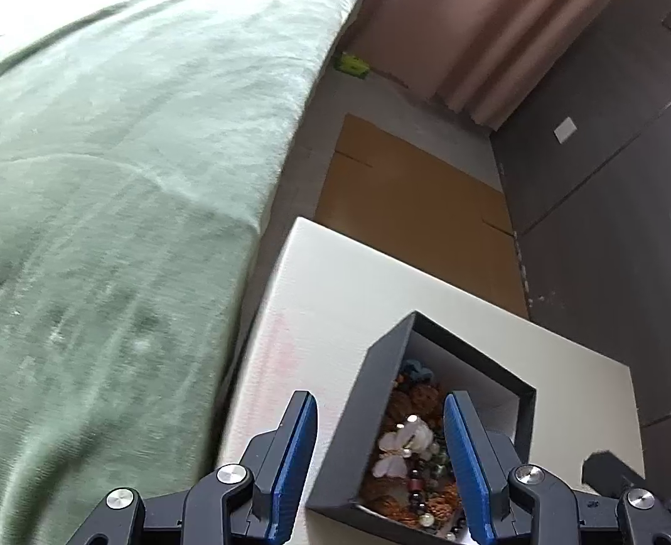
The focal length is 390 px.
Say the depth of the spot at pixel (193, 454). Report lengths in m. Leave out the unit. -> 0.18
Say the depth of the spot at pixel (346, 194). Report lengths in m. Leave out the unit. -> 1.00
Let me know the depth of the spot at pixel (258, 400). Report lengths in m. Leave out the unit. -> 0.21
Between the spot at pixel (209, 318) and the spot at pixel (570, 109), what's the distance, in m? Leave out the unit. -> 1.39
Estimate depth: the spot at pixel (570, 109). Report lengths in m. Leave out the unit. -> 1.10
